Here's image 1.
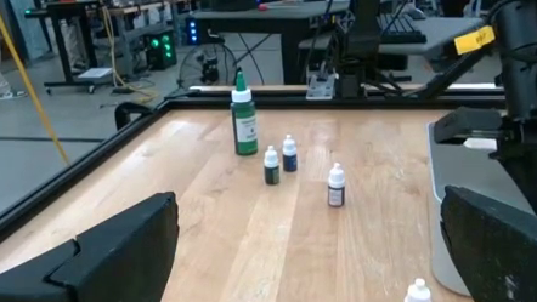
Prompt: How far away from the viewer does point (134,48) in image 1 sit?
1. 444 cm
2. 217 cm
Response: 1. 444 cm

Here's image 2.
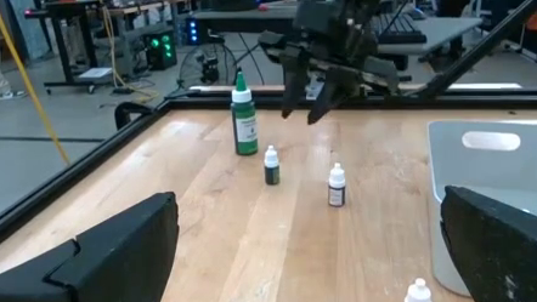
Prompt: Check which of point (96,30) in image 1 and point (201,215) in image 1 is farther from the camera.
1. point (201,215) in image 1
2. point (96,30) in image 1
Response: 2. point (96,30) in image 1

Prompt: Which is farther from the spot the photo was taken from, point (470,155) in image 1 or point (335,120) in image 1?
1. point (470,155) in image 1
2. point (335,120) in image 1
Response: 2. point (335,120) in image 1

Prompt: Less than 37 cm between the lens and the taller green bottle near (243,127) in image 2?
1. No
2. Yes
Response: 1. No

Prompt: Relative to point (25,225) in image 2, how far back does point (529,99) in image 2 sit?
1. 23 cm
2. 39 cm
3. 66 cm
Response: 1. 23 cm

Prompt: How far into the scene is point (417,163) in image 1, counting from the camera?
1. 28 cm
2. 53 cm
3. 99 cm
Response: 2. 53 cm

